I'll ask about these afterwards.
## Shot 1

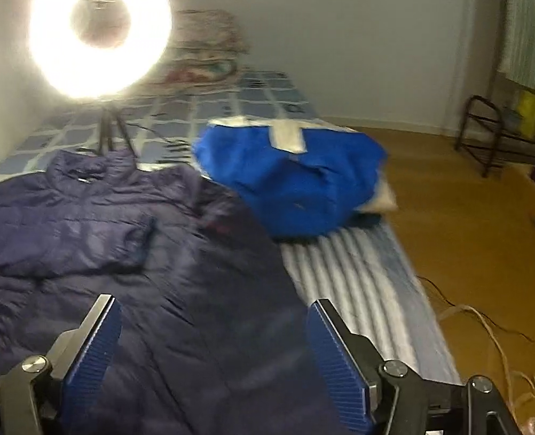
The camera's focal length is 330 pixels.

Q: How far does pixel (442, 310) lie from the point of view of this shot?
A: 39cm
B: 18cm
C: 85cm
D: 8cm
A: C
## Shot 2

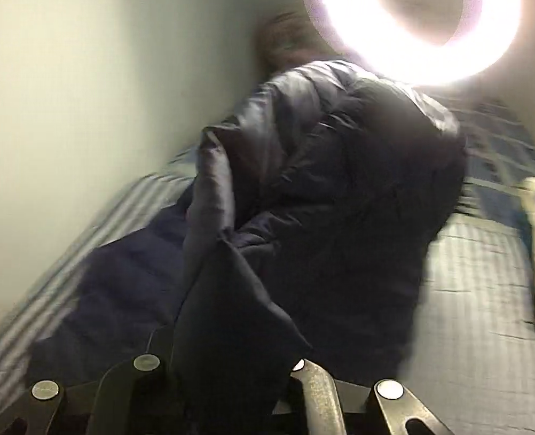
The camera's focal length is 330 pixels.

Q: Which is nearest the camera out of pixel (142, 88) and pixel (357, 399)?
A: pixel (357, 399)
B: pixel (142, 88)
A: A
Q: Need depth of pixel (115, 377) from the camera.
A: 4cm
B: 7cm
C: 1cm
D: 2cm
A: B
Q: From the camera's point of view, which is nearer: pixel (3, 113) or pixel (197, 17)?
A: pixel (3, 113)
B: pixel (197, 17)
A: A
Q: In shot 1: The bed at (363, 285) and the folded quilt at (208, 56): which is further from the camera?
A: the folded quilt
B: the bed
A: A
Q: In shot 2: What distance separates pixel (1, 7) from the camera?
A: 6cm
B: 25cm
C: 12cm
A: B
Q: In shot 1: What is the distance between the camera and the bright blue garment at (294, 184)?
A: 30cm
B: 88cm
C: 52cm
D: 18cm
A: C
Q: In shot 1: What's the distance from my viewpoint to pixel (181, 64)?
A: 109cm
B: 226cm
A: A
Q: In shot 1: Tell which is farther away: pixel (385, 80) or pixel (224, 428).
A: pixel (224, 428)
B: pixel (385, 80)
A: B
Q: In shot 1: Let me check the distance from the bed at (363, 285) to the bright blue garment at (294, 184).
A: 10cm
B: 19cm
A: B
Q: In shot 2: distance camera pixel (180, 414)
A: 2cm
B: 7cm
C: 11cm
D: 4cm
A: B
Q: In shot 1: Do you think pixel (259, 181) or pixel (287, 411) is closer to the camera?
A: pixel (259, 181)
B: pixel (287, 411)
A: B
